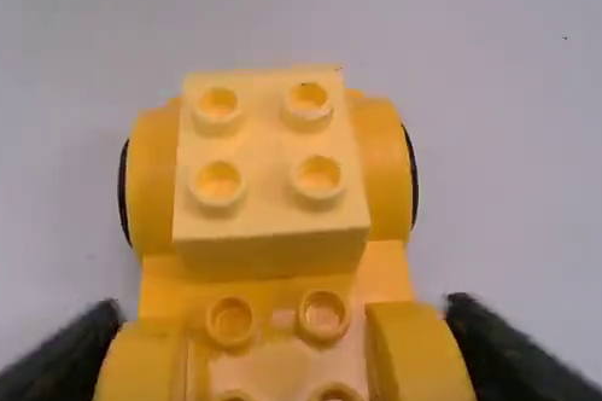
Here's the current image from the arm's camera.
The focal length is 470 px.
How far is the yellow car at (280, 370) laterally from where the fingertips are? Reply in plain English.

With respect to the gripper tips, the lateral displacement of the yellow car at (280, 370) is 0.001 m left.

